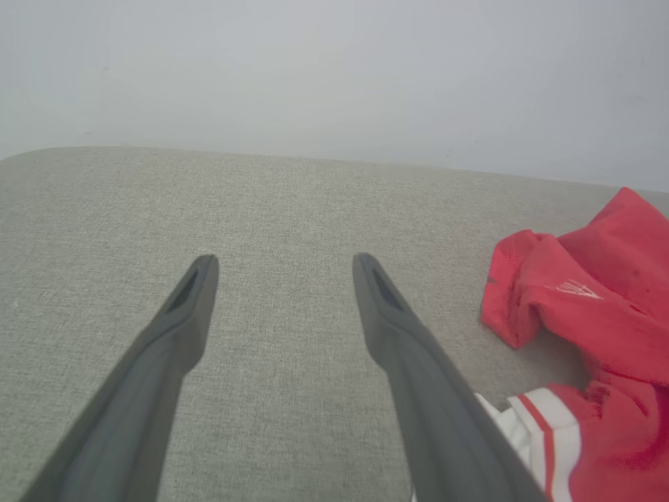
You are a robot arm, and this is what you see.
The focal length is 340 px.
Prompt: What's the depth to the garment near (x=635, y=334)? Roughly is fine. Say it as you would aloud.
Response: eighteen centimetres

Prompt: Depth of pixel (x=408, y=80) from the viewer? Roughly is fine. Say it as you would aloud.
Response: fifty-three centimetres

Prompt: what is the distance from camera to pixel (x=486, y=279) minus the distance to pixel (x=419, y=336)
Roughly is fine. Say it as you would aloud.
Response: nineteen centimetres

